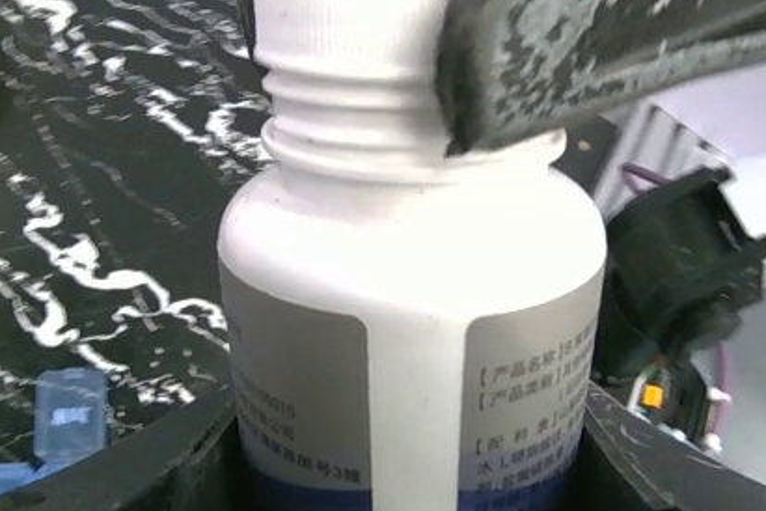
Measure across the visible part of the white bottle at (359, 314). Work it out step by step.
Real span ~ 4.4 cm
Opposite edges: (228, 314), (595, 314)
Span in the image = 595 - 228 = 367 px
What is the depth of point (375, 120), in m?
0.072
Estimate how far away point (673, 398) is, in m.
0.508
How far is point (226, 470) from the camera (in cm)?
10.1
